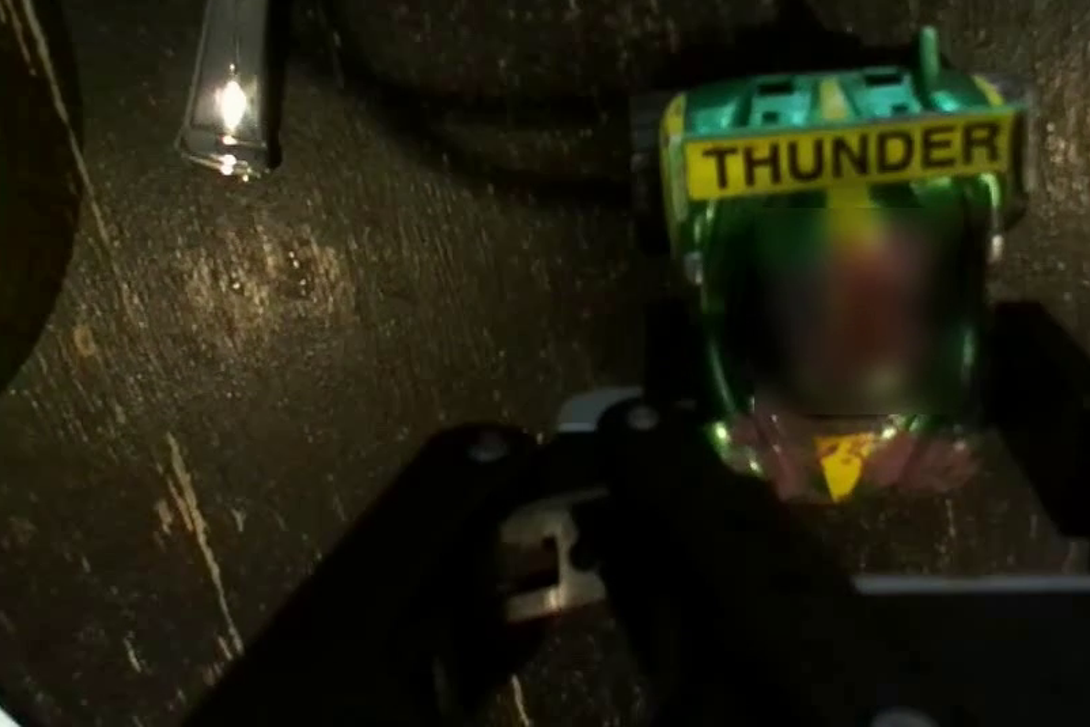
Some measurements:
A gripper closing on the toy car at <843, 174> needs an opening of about forty-seven millimetres.
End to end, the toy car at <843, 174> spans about seventy millimetres.
